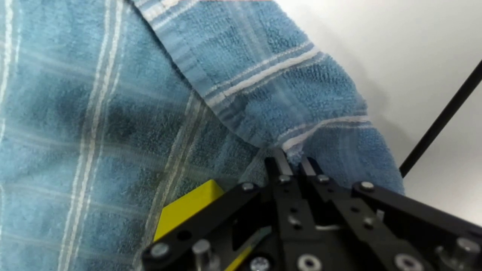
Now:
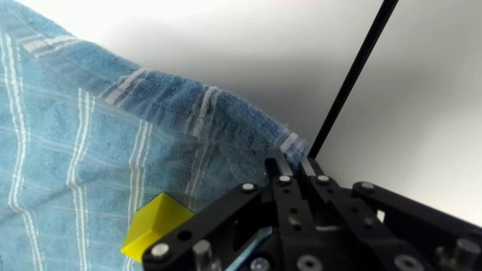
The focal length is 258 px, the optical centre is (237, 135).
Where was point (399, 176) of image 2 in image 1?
out of view
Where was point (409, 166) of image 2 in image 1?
out of view
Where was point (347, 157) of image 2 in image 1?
[470, 147]
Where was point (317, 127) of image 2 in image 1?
[449, 98]
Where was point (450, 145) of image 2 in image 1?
out of view
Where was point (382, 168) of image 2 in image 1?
out of view
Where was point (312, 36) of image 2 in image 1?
out of view
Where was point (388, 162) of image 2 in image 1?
out of view
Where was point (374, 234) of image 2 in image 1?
on the gripper
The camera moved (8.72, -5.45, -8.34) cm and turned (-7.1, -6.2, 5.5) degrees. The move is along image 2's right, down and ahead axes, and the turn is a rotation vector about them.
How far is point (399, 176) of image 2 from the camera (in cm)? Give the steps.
Match in image 1: out of view, so can't triangulate
Depth by eye ≈ 27.1 cm
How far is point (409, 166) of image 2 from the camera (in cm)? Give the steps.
Match in image 1: out of view, so can't triangulate
Depth by eye ≈ 26.4 cm
